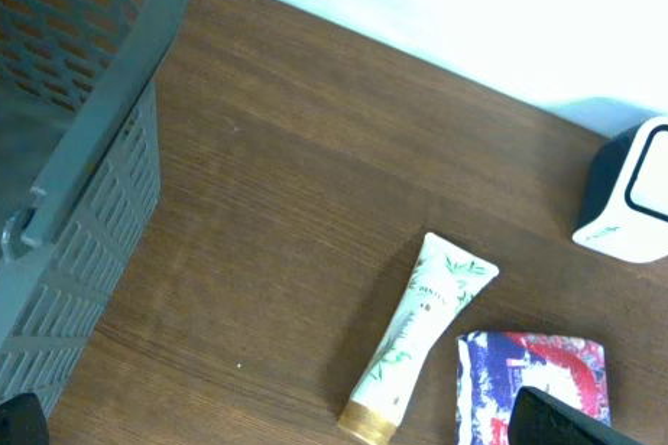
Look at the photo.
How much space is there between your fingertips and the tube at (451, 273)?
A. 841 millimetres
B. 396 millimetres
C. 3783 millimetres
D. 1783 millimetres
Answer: B
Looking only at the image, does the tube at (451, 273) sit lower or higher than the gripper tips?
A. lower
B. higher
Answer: B
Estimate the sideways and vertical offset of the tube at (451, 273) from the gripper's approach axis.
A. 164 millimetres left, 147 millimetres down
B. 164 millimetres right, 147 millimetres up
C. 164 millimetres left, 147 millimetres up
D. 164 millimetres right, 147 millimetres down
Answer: D
